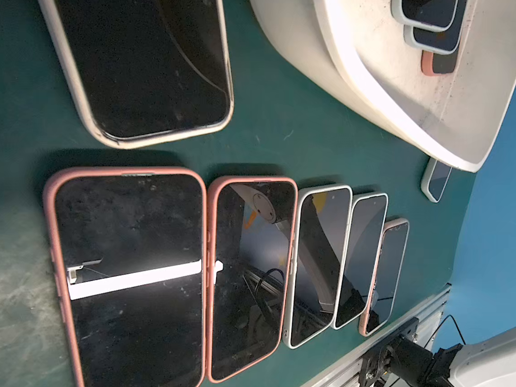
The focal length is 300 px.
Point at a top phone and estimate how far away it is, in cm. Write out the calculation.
Location: (131, 6)
Edge pixels: (56, 49), (225, 26)
Size in pixels = sqrt((225 - 56)**2 + (49 - 26)**2) = 171 px
Actual size ~ 7.6 cm
Distance = focal length * actual size / size in pixels = 300 * 7.6 / 171 = 13.3 cm
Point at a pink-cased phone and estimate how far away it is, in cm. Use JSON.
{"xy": [71, 174], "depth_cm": 13.1}
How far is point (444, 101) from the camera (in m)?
0.378
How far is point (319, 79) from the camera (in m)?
0.175
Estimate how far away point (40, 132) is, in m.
0.126
